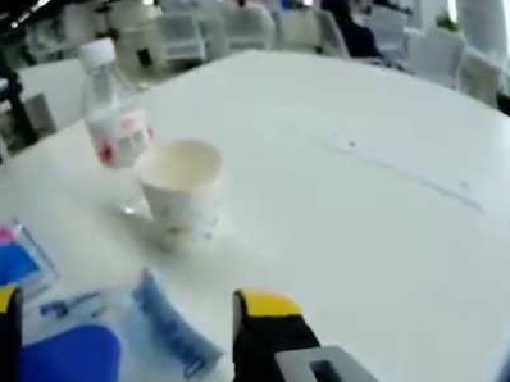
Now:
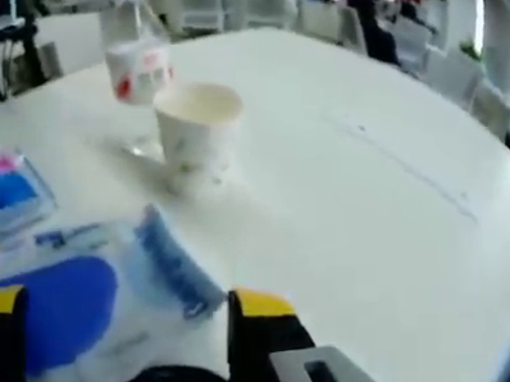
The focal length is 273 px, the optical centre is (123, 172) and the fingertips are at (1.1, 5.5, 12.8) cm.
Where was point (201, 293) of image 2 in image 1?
[199, 352]
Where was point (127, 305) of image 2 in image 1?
[131, 368]
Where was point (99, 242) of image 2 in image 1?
[100, 310]
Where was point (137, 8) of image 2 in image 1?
[109, 71]
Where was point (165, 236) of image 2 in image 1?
[161, 301]
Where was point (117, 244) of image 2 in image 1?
[117, 309]
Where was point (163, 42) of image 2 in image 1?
[141, 98]
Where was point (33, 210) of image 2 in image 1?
[36, 282]
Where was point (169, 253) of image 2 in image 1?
[166, 317]
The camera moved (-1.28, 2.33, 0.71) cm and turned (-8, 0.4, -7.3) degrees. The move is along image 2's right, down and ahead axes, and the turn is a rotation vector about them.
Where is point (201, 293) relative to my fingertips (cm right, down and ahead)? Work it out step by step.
Same point in image 1: (199, 352)
Lens distortion: large, but it has little effect on this depth
Without the rotation = (199, 352) rotated by (8, -0.4, 7.3) degrees = (172, 309)
Shift in x = 172 - 201 = -29 px
Pixels from centre = 172 - 123 = 49 px
Depth = (focal length × move right - pixels from centre × move ahead) / shift = (273 × (-1.28) - 49 × 0.71) / (-29) = (-349.44 - 34.79) / (-29) = -384.23 / (-29) = 13.2 cm
Right of the camera ≈ 4.2 cm
Down from the camera ≈ 6.5 cm
Offset = (right, down, depth) - fingertips = (4.2, 6.5, 13.2) - (1.1, 5.5, 12.8) = (3.1, 1.0, 0.4) cm
Between the fingers? maybe
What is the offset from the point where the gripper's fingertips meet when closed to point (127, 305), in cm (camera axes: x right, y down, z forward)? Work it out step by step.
Same point in image 1: (131, 368)
Lens distortion: too large to triangulate
Depth ≈ 14.9 cm
Right of the camera ≈ 0.3 cm
Down from the camera ≈ 7.9 cm
Offset = (right, down, depth) - fingertips = (0.3, 7.9, 14.9) - (1.1, 5.5, 12.8) = (-0.8, 2.4, 2.1) cm
Between the fingers? no
